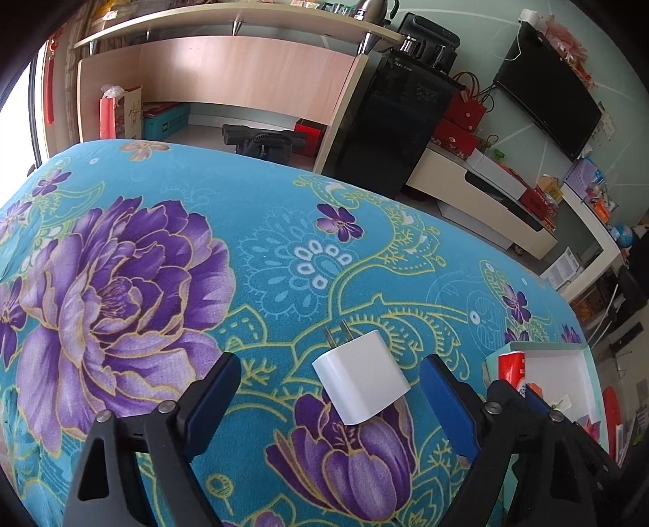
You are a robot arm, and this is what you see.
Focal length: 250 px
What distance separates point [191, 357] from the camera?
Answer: 4.7 in
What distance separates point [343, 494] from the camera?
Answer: 3.9 in
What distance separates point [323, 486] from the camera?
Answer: 4.0 in
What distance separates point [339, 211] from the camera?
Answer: 8.9 in
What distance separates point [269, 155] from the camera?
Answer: 38.3 in
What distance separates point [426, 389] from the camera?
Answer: 4.1 in
